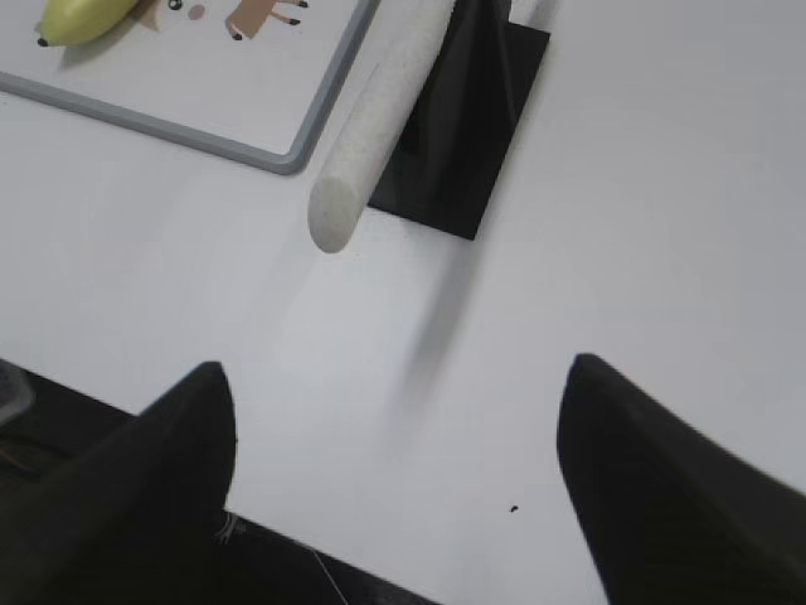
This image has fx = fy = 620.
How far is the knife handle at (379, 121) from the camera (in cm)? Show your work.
Real span: about 1.9 cm
Opposite edges: (353, 109), (401, 132)
Span in pixels = sqrt((401 - 353)^2 + (132 - 109)^2) = 53 px
Depth = focal length * real span / span in pixels = 620 * 1.9 / 53 = 22.2 cm
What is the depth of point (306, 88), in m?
0.40
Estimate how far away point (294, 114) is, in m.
0.39
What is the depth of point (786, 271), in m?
0.35
